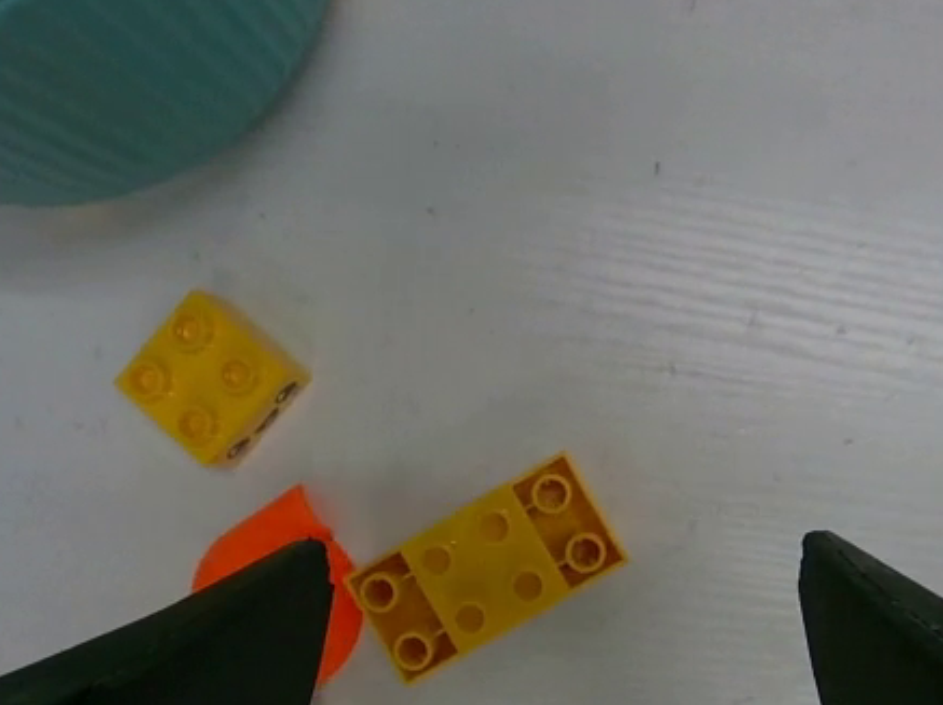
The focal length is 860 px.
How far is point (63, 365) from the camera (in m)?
0.228
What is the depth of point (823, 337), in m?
0.221
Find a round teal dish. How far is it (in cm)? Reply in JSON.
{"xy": [78, 83], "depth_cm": 15.1}
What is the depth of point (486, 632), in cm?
20.7
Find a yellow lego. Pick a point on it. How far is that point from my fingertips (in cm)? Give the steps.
Where the fingertips would meet: at (563, 554), depth ≈ 14.9 cm
Yellow lego: at (499, 561), depth ≈ 20.7 cm
Ahead = object depth - fingertip depth = 20.7 - 14.9 = 5.8 cm
Right of the fingertips ≈ -1.8 cm
Down from the fingertips ≈ 0.9 cm
Straight-line distance = sqrt(ahead^2 + right^2 + down^2) = sqrt(5.8^2 + (-1.8)^2 + 0.9^2) = 6.1 cm
